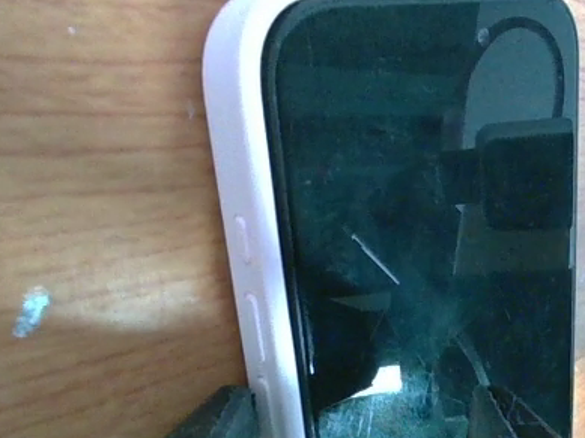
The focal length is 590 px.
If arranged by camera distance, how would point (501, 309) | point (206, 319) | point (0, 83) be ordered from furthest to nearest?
point (501, 309) > point (206, 319) > point (0, 83)

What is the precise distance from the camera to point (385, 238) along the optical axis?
0.307 ft

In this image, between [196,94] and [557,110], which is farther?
[557,110]

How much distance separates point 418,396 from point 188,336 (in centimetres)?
4.3

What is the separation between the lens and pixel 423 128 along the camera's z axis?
0.308 ft

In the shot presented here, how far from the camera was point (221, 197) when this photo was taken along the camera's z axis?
0.285 feet

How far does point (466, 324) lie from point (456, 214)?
22 millimetres

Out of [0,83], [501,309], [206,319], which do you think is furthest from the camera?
[501,309]

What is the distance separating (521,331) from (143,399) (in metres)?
0.076

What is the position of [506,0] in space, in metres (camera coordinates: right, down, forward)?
(0.038, -0.038, 0.099)

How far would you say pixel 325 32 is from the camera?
0.082m

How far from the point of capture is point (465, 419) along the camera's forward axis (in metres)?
0.114

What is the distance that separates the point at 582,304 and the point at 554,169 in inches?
3.44

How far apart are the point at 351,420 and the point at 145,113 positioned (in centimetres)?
5.8

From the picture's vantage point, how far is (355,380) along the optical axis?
0.096 metres

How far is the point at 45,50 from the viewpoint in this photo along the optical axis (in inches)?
2.89

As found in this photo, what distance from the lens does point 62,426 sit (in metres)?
0.081

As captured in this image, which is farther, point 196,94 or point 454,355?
point 454,355

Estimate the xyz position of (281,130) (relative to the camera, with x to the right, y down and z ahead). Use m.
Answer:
(-0.001, -0.012, 0.081)

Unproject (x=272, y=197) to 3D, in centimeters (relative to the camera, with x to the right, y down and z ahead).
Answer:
(-0.3, -0.3, 8.2)

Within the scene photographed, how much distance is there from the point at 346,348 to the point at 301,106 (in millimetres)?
39

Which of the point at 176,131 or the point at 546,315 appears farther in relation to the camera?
the point at 546,315

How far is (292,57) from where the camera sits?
0.080m
